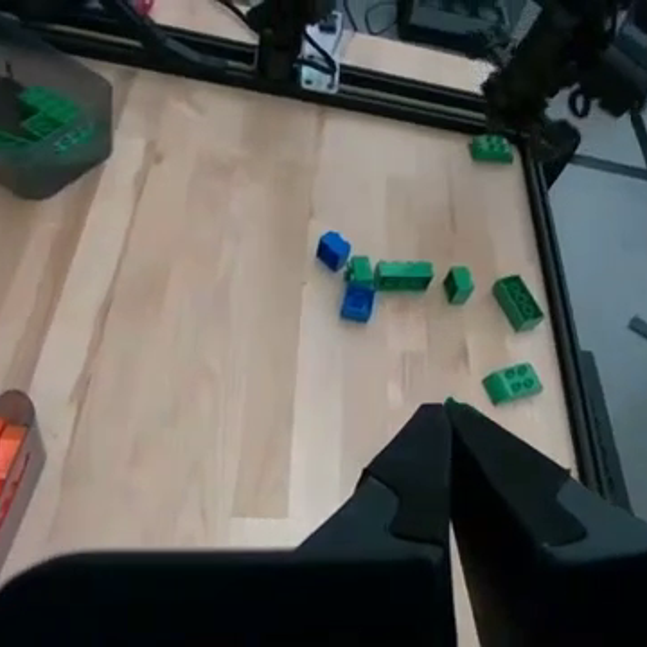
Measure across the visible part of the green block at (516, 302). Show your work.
Real size ≈ 6.8 cm
Edges: (502, 279), (533, 328)
Size in the image = sqrt((533 - 502)^2 + (328 - 279)^2) = 58 px
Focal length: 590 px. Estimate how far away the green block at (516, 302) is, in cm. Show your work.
Distance from the camera = focal length * real size / size in the image = 590 * 6.8 / 58 = 69.2 cm
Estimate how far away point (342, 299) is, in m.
0.647
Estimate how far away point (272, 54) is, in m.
0.751
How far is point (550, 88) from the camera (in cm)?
63.2
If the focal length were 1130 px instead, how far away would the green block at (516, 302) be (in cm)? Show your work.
Distance from the camera = focal length * real size / size in the image = 1130 * 6.8 / 58 = 132.5 cm
